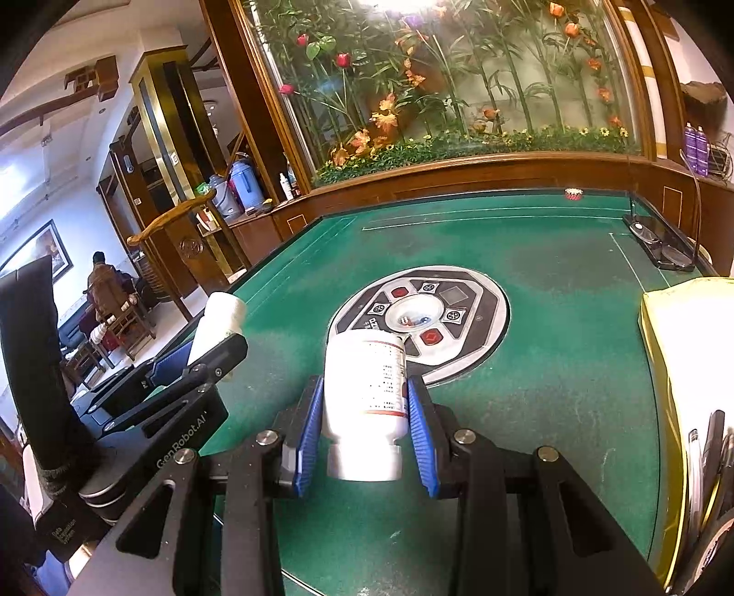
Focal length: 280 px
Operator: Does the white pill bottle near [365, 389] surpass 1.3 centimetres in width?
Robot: Yes
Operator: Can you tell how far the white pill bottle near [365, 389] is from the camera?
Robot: 10.0 centimetres
